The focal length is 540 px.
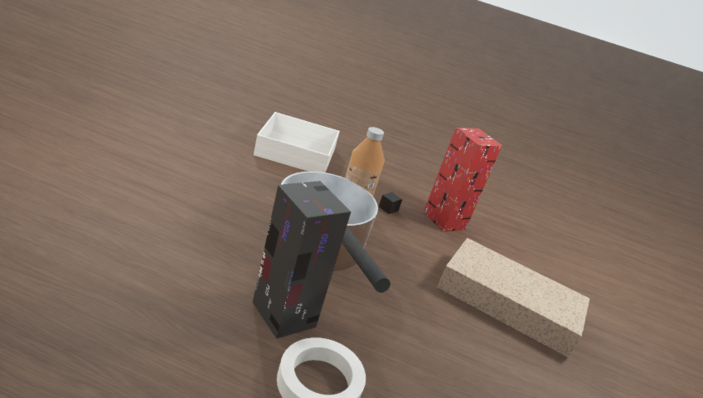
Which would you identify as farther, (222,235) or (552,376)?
(222,235)

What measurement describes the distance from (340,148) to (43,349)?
0.835 metres

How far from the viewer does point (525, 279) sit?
0.939 m

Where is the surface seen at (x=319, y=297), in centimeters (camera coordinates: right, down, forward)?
(-4.4, 13.5, 73.9)

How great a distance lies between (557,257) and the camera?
1.138 metres

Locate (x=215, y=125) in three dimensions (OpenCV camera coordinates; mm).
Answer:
(-319, -171, 1260)

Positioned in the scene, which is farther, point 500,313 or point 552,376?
point 500,313

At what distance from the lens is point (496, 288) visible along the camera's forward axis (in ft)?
2.920

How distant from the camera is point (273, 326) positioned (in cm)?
73.7

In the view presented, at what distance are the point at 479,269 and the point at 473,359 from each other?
0.581ft

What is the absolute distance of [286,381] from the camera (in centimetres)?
64.8

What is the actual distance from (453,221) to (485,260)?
0.529ft

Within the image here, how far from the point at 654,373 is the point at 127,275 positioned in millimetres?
843

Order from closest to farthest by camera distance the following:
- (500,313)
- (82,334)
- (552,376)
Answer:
(82,334), (552,376), (500,313)

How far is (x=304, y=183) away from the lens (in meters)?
0.708

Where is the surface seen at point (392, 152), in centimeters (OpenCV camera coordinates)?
(10.6, -12.1, 139.6)

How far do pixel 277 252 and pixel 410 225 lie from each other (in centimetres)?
44.3

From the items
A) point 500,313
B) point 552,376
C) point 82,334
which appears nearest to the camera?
point 82,334

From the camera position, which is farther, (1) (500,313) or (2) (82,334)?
(1) (500,313)

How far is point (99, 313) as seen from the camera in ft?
2.278

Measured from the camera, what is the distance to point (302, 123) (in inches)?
50.98

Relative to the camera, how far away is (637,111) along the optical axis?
259.3cm

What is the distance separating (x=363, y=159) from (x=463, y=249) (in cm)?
24.6
